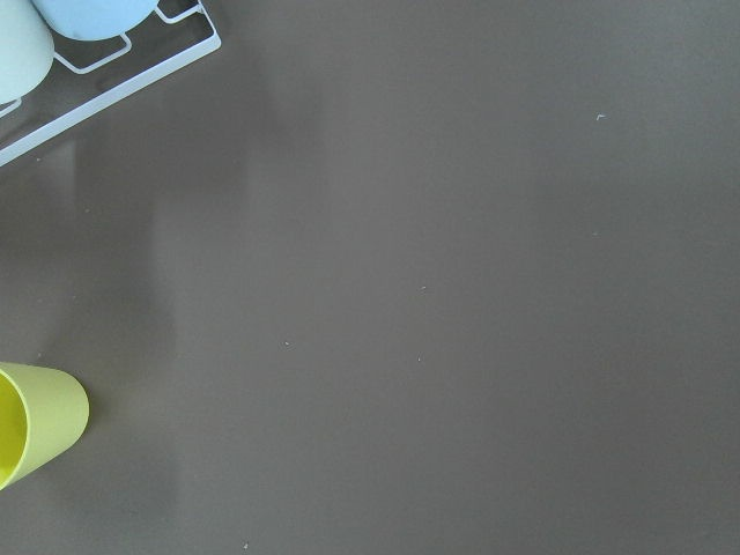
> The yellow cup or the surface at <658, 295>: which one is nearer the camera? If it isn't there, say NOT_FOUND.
the yellow cup
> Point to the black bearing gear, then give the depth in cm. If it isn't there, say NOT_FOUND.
NOT_FOUND
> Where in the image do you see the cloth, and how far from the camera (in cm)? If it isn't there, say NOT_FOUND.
NOT_FOUND
